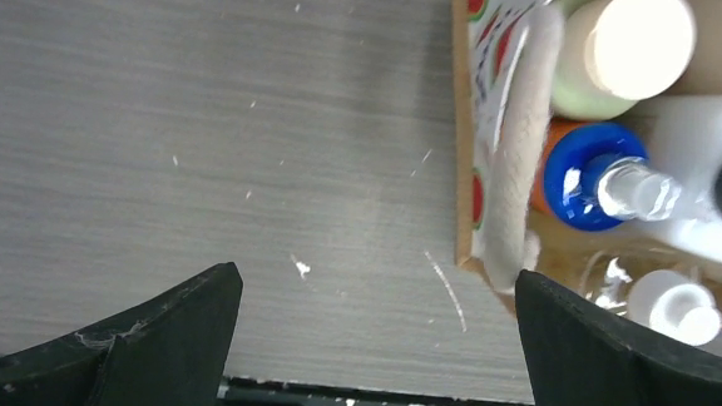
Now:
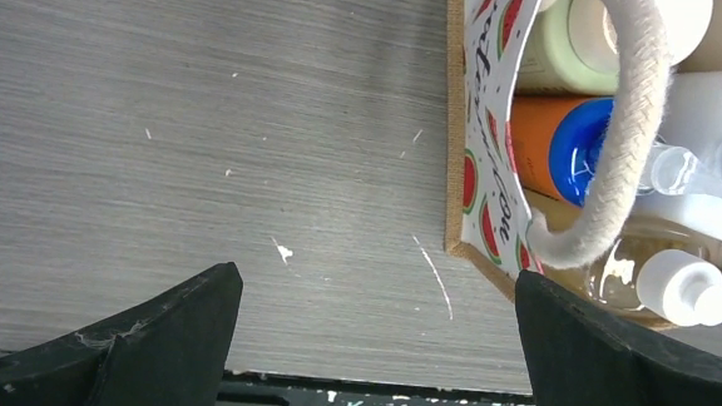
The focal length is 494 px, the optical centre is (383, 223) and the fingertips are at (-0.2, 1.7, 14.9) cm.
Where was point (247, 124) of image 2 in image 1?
[265, 149]
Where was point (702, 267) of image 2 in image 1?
[690, 288]
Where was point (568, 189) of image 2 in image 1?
[563, 211]
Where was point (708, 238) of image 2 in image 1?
[702, 258]
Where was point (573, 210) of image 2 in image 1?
[568, 230]
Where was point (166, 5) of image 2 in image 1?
[189, 43]
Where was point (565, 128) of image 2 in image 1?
[559, 152]
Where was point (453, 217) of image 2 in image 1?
[463, 233]
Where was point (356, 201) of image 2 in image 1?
[369, 219]
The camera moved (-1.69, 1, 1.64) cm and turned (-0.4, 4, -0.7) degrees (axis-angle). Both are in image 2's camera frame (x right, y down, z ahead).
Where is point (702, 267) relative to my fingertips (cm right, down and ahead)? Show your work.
Same point in image 1: (690, 288)
Lens distortion: small
Without the rotation = (690, 288) rotated by (0.4, -4, 0.7) degrees = (643, 285)
Disparity in x = 643 - 702 = -59 px
Pixels from centre = 643 - 383 = 260 px
Depth = (focal length * move right - pixels from centre * move ahead) / disparity = (494 * (-1.69) - 260 * 1.64) / (-59) = (-834.86 - 426.4) / (-59) = -1261.26 / (-59) = 21.4 cm
Right of the camera: about 14.0 cm
Down from the camera: about 1.9 cm
From the fingertips = (right, down, depth) - fingertips = (14.0, 1.9, 21.4) - (-0.2, 1.7, 14.9) = (14.2, 0.2, 6.5) cm
If I closed now, would that point be between the fingertips? no
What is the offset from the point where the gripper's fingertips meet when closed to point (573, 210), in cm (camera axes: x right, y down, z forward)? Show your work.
Same point in image 1: (568, 230)
Lens distortion: small
Without the rotation = (568, 230) rotated by (0.4, -4, 0.7) degrees = (530, 228)
Disparity in x = 530 - 573 = -43 px
Pixels from centre = 530 - 383 = 147 px
Depth = (focal length * move right - pixels from centre * move ahead) / disparity = (494 * (-1.69) - 147 * 1.64) / (-43) = (-834.86 - 241.08) / (-43) = -1075.94 / (-43) = 25.0 cm
Right of the camera = (x - centre x) * depth / focal length = (573 - 383) * 25.0 / 494 = 9.6 cm
Down from the camera = (y - centre y) * depth / focal length = (210 - 223) * 25.0 / 494 = -0.7 cm
From the fingertips = (right, down, depth) - fingertips = (9.6, -0.7, 25.0) - (-0.2, 1.7, 14.9) = (9.8, -2.4, 10.1) cm
If I closed now, would that point be between the fingertips? no
